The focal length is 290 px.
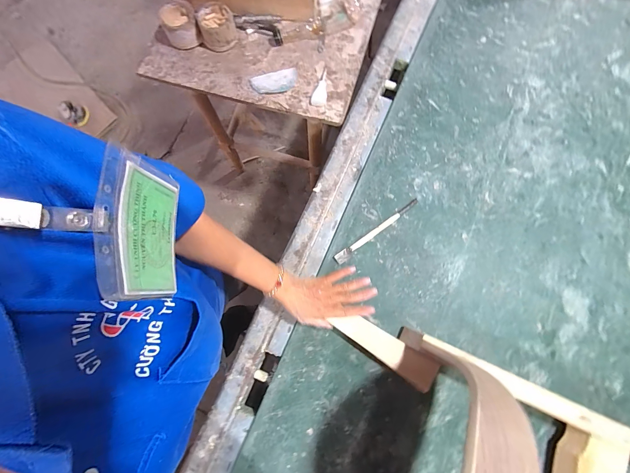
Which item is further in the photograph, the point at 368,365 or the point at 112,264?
the point at 368,365

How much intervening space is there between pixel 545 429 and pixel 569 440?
0.04 m

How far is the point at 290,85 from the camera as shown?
0.68m

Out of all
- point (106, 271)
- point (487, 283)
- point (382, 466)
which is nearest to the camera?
point (106, 271)

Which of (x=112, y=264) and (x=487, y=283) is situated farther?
(x=487, y=283)

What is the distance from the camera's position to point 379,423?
500 mm

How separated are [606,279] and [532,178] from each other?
23.3 cm

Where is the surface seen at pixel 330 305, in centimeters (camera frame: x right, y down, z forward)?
(2.7, 12.0, 49.6)

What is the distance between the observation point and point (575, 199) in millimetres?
589

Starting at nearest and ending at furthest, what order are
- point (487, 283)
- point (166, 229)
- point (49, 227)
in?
point (49, 227)
point (166, 229)
point (487, 283)

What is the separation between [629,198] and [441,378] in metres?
0.53

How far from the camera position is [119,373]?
0.18 meters

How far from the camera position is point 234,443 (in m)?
0.50

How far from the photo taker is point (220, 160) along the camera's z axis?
1.34 m

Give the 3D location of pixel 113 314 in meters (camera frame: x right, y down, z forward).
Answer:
(-0.125, 0.048, 0.174)

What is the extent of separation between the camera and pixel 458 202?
1.946 ft

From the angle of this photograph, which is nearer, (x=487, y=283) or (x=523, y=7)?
(x=487, y=283)

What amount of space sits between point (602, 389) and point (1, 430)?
0.78m

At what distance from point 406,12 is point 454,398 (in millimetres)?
855

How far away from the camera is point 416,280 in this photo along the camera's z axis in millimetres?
557

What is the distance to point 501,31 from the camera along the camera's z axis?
0.68 m

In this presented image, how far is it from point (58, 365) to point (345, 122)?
2.050 ft

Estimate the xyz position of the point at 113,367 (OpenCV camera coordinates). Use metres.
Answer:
(-0.126, 0.082, 0.176)
